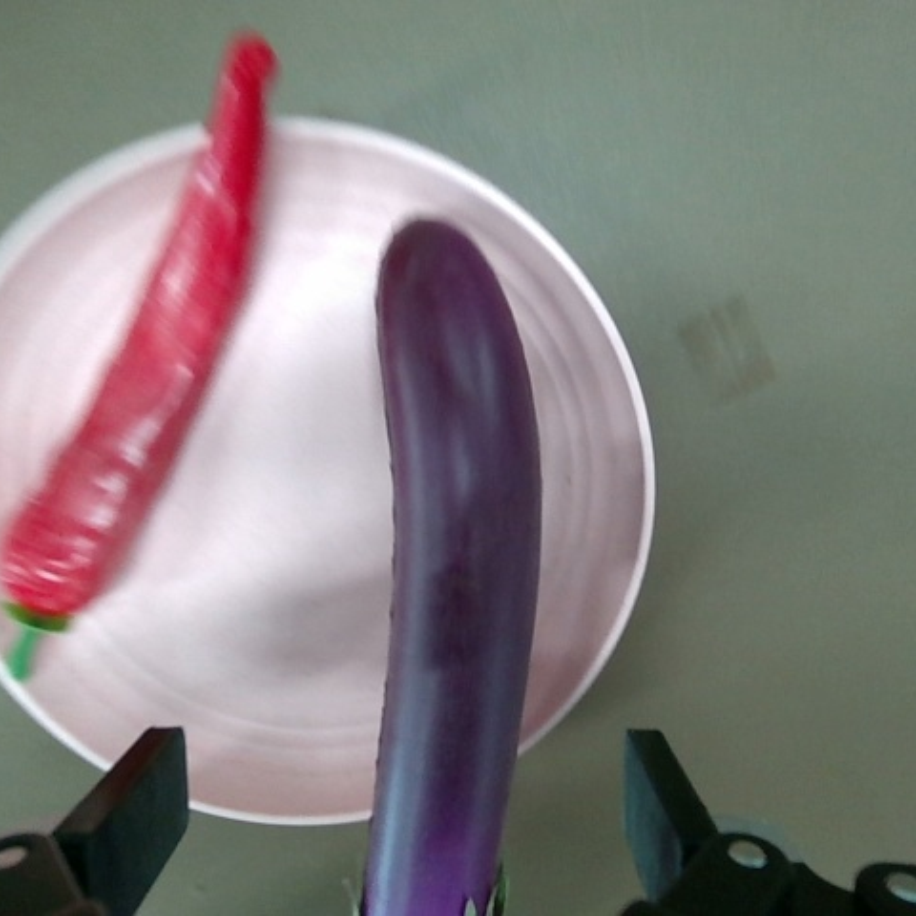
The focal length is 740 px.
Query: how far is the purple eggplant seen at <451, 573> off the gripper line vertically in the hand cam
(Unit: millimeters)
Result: 39 millimetres up
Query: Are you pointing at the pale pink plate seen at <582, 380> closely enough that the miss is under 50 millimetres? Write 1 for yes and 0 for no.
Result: 0
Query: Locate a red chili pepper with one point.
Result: <142, 449>
